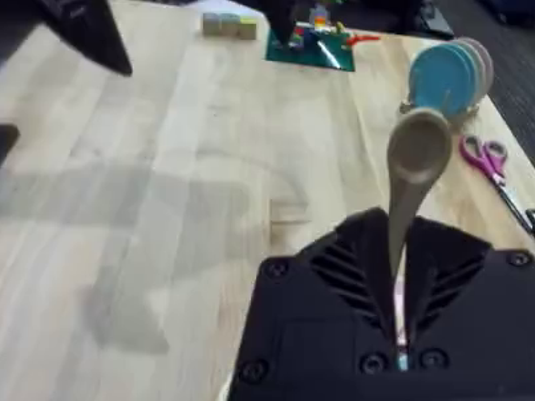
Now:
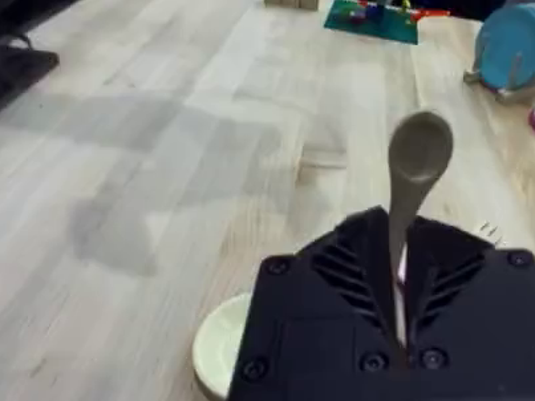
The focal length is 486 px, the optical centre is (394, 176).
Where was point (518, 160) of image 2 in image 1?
[453, 192]
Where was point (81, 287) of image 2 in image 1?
[109, 373]
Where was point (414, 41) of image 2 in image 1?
[352, 68]
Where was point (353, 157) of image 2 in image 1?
[315, 208]
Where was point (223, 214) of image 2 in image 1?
[213, 283]
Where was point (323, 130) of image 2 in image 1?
[284, 182]
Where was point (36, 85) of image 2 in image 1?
[4, 164]
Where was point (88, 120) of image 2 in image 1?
[66, 198]
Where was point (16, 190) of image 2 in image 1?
[22, 285]
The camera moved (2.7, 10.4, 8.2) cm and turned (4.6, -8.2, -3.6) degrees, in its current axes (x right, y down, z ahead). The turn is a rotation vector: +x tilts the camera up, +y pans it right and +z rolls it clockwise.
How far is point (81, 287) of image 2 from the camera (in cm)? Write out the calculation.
Same point in image 1: (109, 373)
Lens distortion: small
Corrected for the turn = (109, 373) rotated by (-4.6, 8.2, 3.6) degrees = (176, 388)
Shift in y = 388 − 287 = 101 px
Pixels from centre = 388 − 176 = 212 px
Depth = (focal length × move down − pixels from centre × move ahead) ÷ shift = (486 × 10.4 − 212 × 8.2) ÷ 101 = (5054.4 − 1738.4) ÷ 101 = 3316 ÷ 101 = 32.8 cm
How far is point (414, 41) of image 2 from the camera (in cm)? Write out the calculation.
Same point in image 1: (352, 68)
Lens distortion: small
Corrected for the turn = (352, 68) rotated by (-4.6, 8.2, 3.6) degrees = (427, 108)
Shift in y = 108 − 41 = 67 px
Pixels from centre = 108 − 176 = -68 px
Depth = (focal length × move down − pixels from centre × move ahead) ÷ shift = (486 × 10.4 − (-68) × 8.2) ÷ 67 = (5054.4 − (-557.6)) ÷ 67 = 5612 ÷ 67 = 83.8 cm
